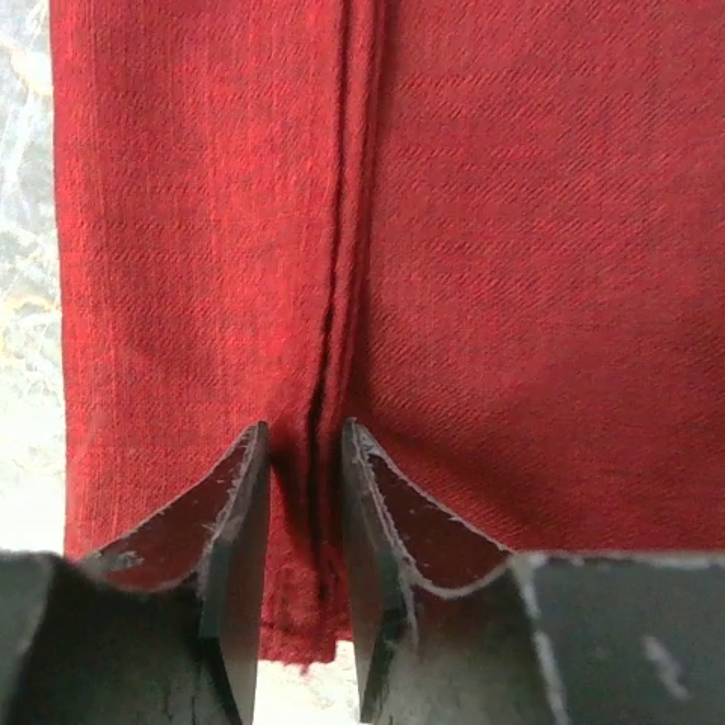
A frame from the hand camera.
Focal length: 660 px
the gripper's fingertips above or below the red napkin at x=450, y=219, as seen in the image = below
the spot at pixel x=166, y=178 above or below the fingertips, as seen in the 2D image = above
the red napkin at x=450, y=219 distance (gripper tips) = 58 millimeters
